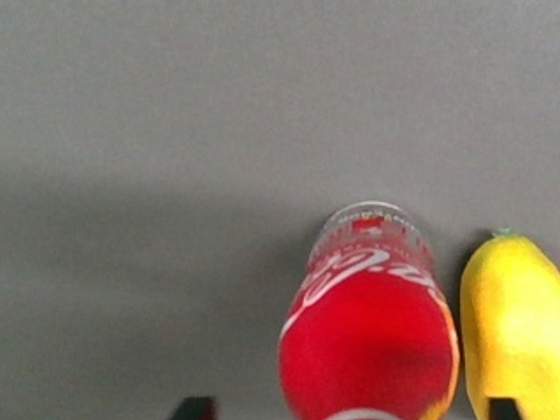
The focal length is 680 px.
From the camera's viewpoint, the farther of point (408, 282) and point (67, 308) is point (67, 308).
Seen from the camera, point (157, 257) lies at a depth of thirty centimetres.
The distance between the camera and point (172, 345) comes out to thirty-one centimetres.
The distance from the camera to point (265, 173) is twenty-nine centimetres.
Going straight from point (172, 345) to point (408, 282) covers fifteen centimetres.
The segment joining point (216, 340) and point (157, 257) has a length of four centimetres.
Point (216, 340) has a depth from the camera of thirty-one centimetres.
The distance from point (67, 308) to point (265, 173) is eleven centimetres.
